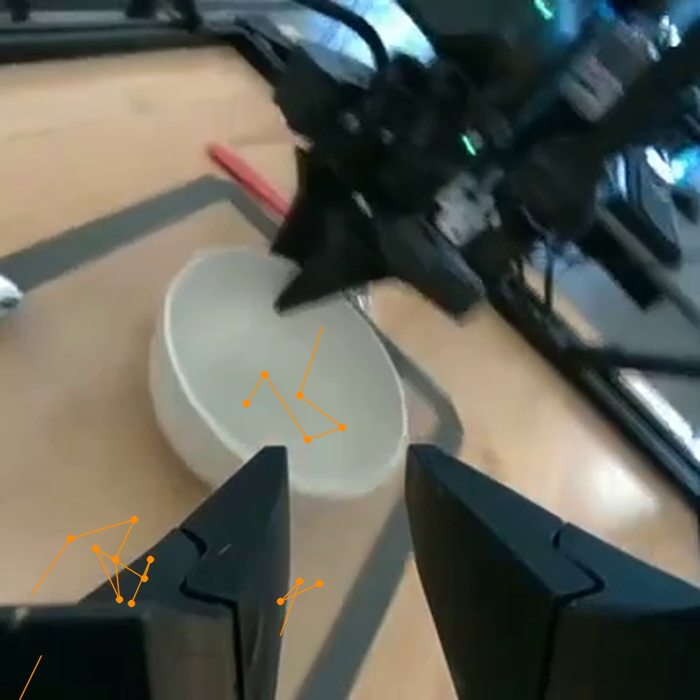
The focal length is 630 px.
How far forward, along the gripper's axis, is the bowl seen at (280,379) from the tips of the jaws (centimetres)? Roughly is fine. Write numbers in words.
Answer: Twenty-five centimetres
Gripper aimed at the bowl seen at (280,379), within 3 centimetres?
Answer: Nope
